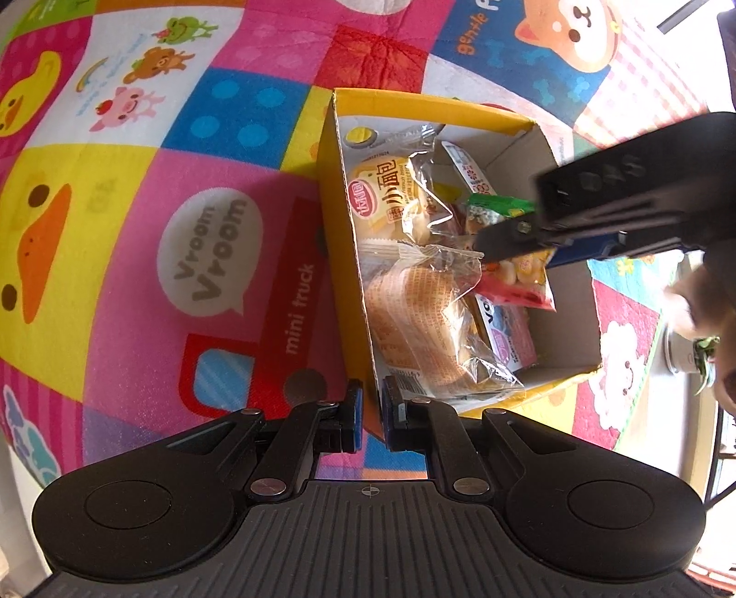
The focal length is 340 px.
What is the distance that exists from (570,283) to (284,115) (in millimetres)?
247

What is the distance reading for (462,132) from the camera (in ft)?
0.694

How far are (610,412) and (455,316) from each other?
27.1 centimetres

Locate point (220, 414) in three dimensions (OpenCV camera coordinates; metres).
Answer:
(-0.092, 0.067, 0.192)

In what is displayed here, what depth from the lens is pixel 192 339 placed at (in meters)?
0.195

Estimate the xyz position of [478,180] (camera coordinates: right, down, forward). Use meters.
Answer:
(0.074, -0.086, 0.218)

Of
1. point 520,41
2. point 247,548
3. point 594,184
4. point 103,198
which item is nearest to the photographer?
point 247,548

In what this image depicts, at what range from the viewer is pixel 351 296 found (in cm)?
16.5

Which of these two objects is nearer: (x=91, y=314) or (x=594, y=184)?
(x=594, y=184)

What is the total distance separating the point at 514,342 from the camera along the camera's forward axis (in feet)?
0.691

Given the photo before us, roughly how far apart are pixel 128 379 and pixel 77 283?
8.0 centimetres

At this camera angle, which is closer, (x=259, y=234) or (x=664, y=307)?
(x=259, y=234)

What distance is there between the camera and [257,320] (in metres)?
0.209

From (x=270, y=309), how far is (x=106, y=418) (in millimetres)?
139

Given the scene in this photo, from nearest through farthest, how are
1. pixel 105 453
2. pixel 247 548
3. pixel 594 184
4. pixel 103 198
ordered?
1. pixel 247 548
2. pixel 594 184
3. pixel 105 453
4. pixel 103 198

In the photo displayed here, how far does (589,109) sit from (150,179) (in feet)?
1.517

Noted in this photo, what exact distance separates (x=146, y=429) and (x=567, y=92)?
1.667 ft

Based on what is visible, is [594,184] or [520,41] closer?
[594,184]

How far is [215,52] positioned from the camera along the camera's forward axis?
23.2cm

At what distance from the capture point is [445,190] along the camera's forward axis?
231 mm

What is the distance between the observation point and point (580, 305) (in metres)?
0.200

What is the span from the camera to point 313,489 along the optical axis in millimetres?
60

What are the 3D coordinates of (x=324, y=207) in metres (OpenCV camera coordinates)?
(-0.029, -0.064, 0.216)
